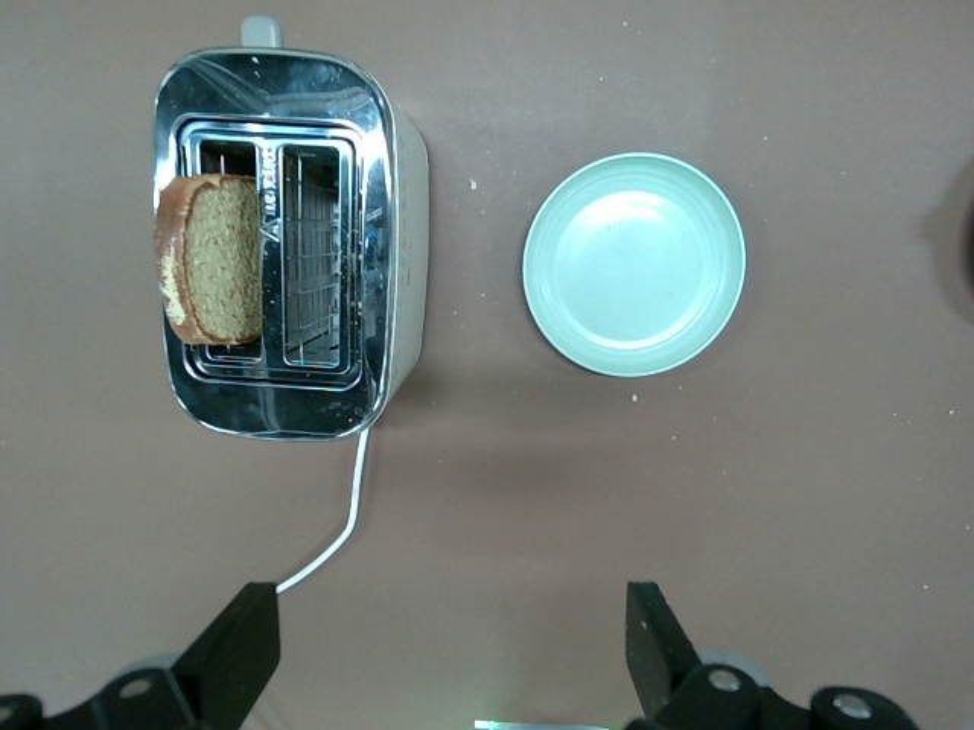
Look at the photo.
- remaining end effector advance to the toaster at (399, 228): 9.1 in
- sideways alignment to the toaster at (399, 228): left by 2.0 in
